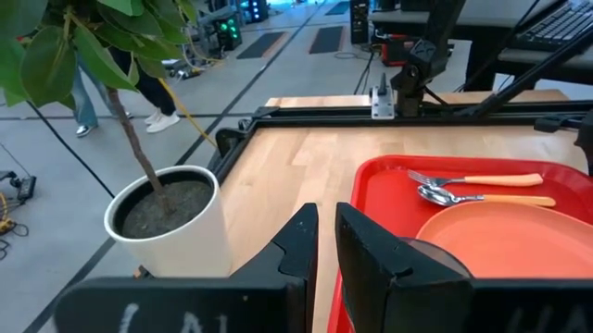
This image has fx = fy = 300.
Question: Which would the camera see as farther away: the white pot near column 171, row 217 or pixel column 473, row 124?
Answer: Pixel column 473, row 124.

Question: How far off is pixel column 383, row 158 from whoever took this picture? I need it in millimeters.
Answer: 560 mm.

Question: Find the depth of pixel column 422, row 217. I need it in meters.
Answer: 0.457 m.

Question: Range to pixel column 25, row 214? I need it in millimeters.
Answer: 2005 mm.

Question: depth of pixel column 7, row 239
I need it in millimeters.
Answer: 1819 mm.

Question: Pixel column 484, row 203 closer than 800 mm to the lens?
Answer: Yes.

